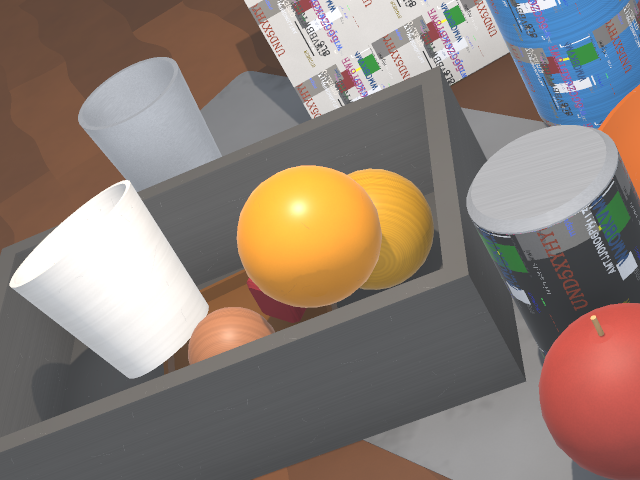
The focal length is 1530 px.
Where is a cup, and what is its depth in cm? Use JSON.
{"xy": [152, 131], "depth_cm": 94.1}
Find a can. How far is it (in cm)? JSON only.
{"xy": [559, 225], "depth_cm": 67.8}
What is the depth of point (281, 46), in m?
0.977
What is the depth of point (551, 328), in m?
0.722
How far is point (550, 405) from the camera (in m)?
0.666
